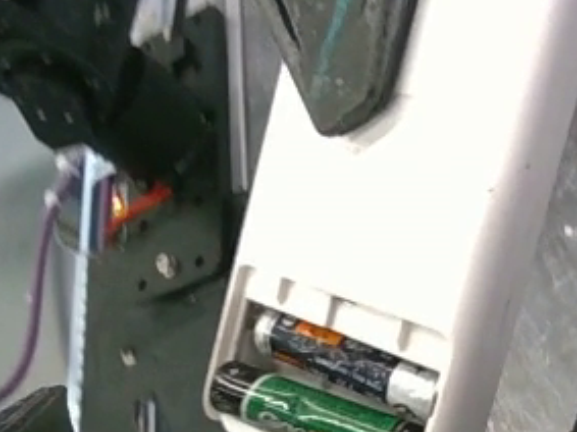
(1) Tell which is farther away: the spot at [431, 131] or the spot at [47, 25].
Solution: the spot at [47, 25]
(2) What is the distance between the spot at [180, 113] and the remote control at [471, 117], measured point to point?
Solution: 377 millimetres
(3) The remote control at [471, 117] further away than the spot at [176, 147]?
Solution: no
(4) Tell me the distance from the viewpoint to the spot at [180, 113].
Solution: 498 millimetres
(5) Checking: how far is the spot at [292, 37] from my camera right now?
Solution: 150 millimetres
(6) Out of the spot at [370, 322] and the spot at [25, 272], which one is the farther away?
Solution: the spot at [25, 272]
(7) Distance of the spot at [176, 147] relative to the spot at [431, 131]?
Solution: 372 millimetres
